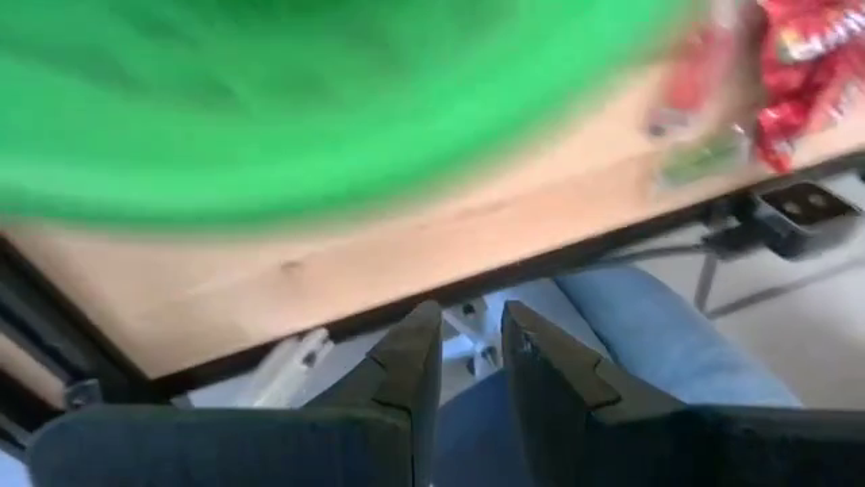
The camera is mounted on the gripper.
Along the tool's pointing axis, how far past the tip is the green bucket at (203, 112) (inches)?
3.9 in

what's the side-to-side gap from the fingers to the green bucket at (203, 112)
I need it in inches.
4.4 in left

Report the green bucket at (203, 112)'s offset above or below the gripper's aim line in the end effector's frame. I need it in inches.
1.8 in up

